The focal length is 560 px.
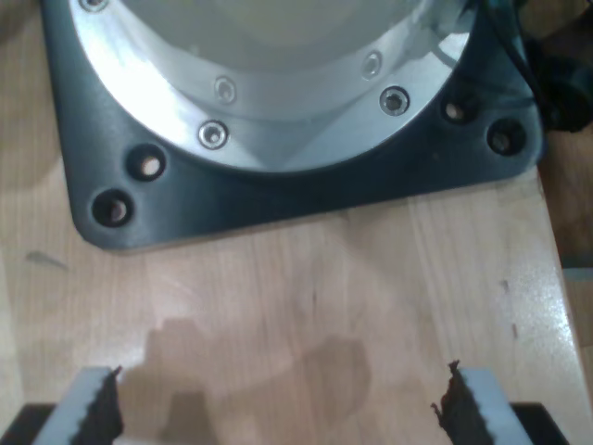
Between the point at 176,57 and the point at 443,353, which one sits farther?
the point at 443,353

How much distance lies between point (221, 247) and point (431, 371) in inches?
2.98

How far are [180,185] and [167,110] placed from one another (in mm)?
23

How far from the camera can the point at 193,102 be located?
0.165 metres

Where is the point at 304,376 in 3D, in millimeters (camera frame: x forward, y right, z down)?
(175, 2, 46)

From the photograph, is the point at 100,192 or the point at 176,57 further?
the point at 100,192

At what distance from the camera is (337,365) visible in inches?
6.92

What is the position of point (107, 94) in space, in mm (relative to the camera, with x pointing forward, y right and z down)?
(175, -59, -41)

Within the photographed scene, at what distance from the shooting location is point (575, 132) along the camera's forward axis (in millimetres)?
186

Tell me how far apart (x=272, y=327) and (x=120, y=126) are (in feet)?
0.255

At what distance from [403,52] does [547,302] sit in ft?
0.292

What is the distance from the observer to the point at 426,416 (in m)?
0.175

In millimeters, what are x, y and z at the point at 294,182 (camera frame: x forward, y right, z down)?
(175, -1, -14)

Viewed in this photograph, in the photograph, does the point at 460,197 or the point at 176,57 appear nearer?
the point at 176,57

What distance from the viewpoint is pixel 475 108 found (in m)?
0.179

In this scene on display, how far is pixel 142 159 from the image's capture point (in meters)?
0.177

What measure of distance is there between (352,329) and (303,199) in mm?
43

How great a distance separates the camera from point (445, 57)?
0.549 ft

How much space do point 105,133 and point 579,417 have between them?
0.170 metres

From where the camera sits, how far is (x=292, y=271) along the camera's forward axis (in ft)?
0.583

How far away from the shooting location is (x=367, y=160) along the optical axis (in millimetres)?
176
